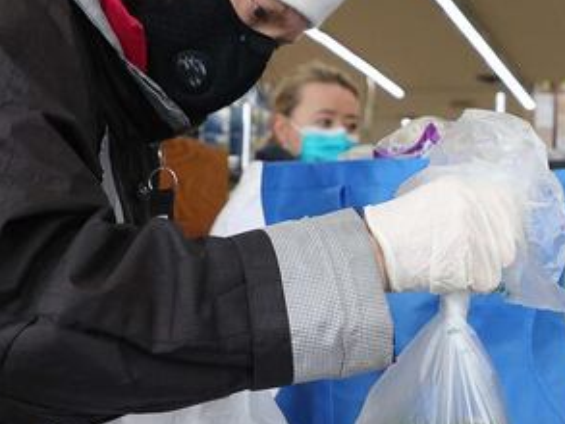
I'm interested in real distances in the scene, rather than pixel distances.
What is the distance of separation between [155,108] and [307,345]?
1.47 ft

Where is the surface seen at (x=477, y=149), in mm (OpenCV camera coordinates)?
(219, -71, 1316)

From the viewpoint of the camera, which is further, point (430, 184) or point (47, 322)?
point (430, 184)

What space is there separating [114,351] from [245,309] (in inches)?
4.1

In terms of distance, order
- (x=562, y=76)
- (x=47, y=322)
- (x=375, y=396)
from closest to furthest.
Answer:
(x=47, y=322)
(x=375, y=396)
(x=562, y=76)

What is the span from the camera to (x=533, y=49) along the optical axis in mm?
14393

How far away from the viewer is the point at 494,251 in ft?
3.54

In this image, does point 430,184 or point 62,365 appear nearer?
point 62,365

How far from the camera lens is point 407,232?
1.03 metres

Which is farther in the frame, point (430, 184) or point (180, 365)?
point (430, 184)

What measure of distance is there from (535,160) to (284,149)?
8.96ft

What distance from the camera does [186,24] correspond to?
130 centimetres

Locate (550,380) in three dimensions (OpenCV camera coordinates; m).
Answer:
(0.34, 0.22, 1.47)

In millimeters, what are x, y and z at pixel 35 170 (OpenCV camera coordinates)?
(-189, -32, 948)

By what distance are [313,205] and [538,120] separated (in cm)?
339

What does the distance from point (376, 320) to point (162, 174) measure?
650 mm

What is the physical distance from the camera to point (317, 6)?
1.32m

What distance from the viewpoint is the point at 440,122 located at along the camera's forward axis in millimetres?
1543

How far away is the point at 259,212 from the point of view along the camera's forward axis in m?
1.53

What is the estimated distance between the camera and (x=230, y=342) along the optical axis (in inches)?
36.2

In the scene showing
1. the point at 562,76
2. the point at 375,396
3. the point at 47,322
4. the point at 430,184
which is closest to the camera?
the point at 47,322

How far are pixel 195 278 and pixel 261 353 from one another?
0.25ft

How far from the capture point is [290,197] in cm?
153
